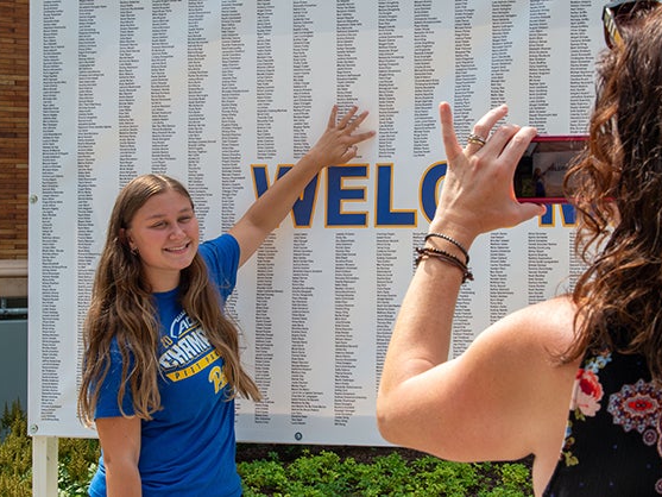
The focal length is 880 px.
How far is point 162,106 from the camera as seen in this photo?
10.5 feet

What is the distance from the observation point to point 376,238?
3040 mm

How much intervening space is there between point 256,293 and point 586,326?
83.1 inches

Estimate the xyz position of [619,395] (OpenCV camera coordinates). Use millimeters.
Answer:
(359, 182, 1105)

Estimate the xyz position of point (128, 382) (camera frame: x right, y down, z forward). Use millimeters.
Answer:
(-562, 372, 2441)

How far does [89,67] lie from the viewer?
324cm

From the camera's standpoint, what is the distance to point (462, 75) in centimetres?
298

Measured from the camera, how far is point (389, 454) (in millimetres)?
5686

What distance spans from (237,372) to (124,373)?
14.8 inches

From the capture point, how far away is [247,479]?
5.09 metres

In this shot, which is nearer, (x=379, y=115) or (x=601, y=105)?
(x=601, y=105)

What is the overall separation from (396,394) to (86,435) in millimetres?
2194

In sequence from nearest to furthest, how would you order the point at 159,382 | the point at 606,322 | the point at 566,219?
1. the point at 606,322
2. the point at 159,382
3. the point at 566,219

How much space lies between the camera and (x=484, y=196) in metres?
1.39

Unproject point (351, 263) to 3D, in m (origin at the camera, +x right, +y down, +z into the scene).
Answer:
(0.07, 0.05, 3.05)

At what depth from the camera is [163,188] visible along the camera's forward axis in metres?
2.68

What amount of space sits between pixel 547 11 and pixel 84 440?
4239 millimetres

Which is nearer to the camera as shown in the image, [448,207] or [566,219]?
[448,207]

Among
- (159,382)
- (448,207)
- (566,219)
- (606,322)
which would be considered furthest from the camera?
(566,219)

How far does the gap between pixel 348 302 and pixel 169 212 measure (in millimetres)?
746

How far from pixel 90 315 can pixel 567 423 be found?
1.78 meters

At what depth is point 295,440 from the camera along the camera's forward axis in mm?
3096
